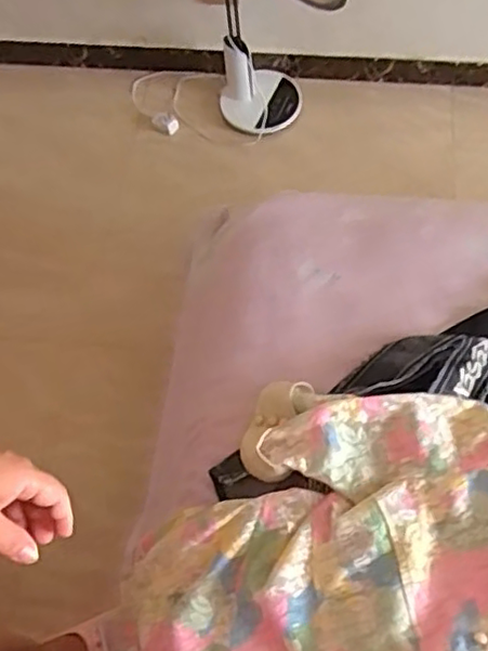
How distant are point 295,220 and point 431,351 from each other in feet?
0.90

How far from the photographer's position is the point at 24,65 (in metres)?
1.72

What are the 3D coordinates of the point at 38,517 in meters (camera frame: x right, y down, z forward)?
(-0.166, 0.155, 0.566)

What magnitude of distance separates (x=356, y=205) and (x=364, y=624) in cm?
56.7

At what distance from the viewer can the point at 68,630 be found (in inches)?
46.47

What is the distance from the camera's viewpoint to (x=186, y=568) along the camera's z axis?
759 mm

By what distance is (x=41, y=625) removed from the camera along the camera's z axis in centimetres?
117.9

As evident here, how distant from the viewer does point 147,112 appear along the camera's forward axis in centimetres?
168.4

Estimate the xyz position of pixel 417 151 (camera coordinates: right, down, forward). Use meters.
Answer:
(0.416, -0.418, 1.548)

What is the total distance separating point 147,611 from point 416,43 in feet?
4.29

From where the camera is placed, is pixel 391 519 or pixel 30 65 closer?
pixel 391 519

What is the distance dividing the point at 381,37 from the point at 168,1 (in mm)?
504

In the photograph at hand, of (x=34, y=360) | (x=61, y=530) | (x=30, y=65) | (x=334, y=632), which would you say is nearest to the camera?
(x=61, y=530)

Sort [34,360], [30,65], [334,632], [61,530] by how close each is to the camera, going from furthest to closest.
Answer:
[30,65] > [34,360] > [334,632] > [61,530]

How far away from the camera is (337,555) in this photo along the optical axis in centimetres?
71.7

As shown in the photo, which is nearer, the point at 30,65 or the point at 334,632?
the point at 334,632

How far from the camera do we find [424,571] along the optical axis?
2.281ft

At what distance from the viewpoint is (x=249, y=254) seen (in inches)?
37.61

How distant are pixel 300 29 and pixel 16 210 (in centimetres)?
78.1

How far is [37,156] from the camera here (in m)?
1.65

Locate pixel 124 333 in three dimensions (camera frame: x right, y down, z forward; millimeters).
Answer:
(-251, 13, 1455)

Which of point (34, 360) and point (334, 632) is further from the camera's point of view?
point (34, 360)

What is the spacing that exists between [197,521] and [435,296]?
0.42 metres
